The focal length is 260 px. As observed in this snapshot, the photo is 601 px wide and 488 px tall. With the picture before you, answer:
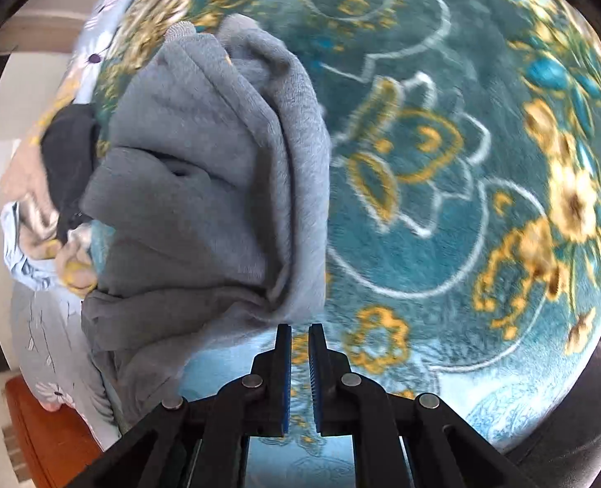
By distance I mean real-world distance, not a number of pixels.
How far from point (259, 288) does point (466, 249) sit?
11.0cm

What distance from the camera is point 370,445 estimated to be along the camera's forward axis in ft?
0.149

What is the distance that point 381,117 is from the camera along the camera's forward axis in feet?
0.391

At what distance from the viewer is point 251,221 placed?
0.132m

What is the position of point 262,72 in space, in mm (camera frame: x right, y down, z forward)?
(-19, -91, 111)

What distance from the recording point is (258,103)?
103 millimetres

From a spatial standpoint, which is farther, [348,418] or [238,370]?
[238,370]

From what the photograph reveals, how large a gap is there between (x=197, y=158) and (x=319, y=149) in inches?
2.44

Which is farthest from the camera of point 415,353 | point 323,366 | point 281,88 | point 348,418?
point 415,353

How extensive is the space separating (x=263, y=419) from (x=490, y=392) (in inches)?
5.44

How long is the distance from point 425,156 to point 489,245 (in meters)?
0.055

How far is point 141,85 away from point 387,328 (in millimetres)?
192

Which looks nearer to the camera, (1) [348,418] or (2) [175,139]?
(1) [348,418]

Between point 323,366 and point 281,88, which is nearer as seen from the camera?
point 323,366

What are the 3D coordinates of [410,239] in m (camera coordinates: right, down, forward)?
(0.056, -0.003, 0.121)

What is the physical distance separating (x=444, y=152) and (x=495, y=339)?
0.103m

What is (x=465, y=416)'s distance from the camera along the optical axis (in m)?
0.108

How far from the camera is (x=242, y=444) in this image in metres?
0.048

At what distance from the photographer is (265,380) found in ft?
0.251

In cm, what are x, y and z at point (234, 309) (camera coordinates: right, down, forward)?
(-3.7, 3.6, 13.6)

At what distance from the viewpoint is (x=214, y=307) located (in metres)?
0.143

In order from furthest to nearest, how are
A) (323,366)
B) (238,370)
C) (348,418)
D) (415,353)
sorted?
(238,370), (415,353), (323,366), (348,418)

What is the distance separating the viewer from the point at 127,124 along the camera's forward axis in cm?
11.0
